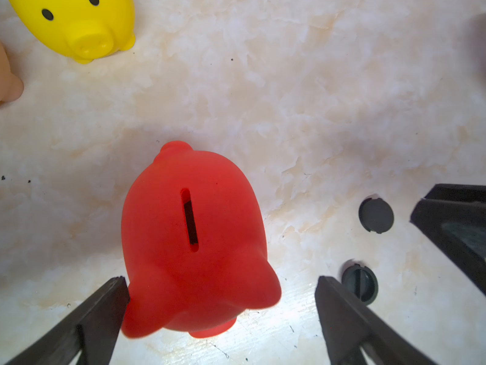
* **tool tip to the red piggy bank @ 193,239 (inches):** 1.1
